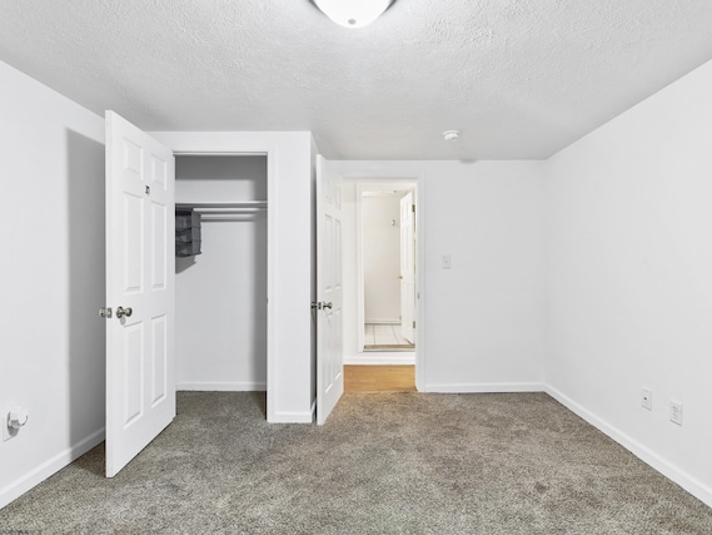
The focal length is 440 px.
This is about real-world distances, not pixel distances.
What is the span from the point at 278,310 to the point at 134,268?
3.29 ft

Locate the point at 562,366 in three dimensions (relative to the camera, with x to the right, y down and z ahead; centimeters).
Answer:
(171, 82, 354)

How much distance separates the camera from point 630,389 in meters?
2.65

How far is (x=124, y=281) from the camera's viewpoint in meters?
2.45

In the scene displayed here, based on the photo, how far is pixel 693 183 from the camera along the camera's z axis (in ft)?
6.98

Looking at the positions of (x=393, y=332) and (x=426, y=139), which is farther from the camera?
(x=393, y=332)

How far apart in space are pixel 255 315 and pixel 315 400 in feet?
3.41

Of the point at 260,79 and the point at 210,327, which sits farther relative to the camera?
the point at 210,327

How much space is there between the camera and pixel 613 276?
9.22ft

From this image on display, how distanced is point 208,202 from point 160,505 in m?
2.43

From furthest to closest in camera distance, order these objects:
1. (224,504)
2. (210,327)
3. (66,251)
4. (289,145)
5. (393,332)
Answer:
1. (393,332)
2. (210,327)
3. (289,145)
4. (66,251)
5. (224,504)

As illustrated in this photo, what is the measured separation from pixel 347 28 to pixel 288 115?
1.16 meters

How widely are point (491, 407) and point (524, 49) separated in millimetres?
2628

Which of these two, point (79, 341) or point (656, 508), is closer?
point (656, 508)

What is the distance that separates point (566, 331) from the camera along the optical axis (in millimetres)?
3490

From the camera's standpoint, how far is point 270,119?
2.91 m

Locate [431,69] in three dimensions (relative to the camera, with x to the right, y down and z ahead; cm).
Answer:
(37, -96, 211)

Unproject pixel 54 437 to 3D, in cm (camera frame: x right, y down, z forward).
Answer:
(-163, 92, 243)

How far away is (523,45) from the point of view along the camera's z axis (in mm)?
1860

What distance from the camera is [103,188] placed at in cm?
282

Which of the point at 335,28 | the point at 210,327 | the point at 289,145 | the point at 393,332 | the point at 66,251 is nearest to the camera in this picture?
the point at 335,28

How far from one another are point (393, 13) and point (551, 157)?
264 centimetres

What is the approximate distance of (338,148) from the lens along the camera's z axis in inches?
141
